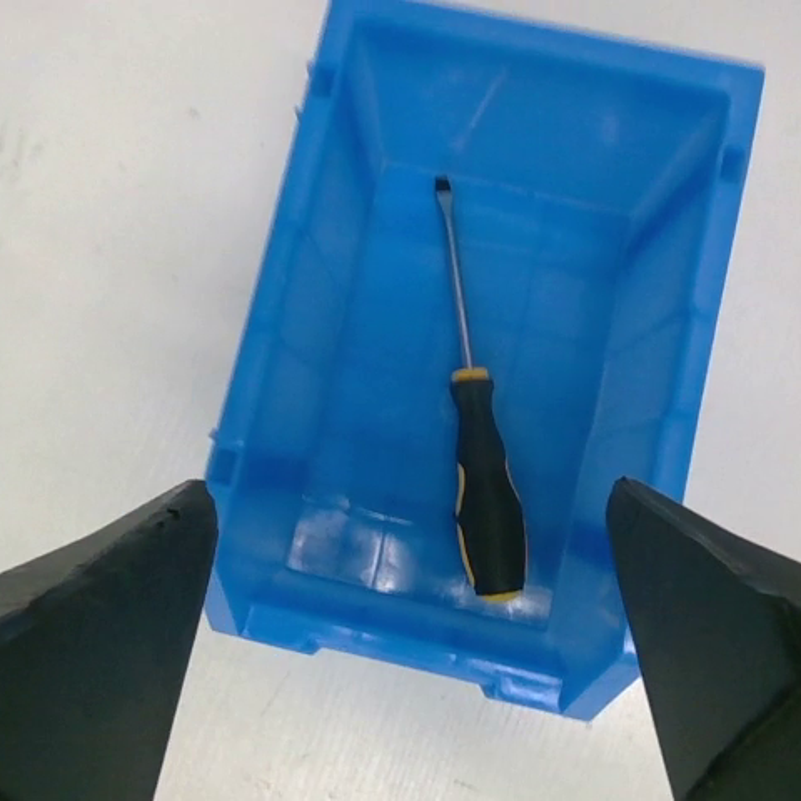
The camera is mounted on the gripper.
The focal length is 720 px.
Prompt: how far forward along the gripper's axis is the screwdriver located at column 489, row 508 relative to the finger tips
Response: That'd be 8.4 cm.

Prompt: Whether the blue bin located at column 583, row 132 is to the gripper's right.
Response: yes

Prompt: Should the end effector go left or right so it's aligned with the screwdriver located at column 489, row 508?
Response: right

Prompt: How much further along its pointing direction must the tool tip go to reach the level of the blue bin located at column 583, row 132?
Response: Roughly 18.6 cm ahead of the tips.

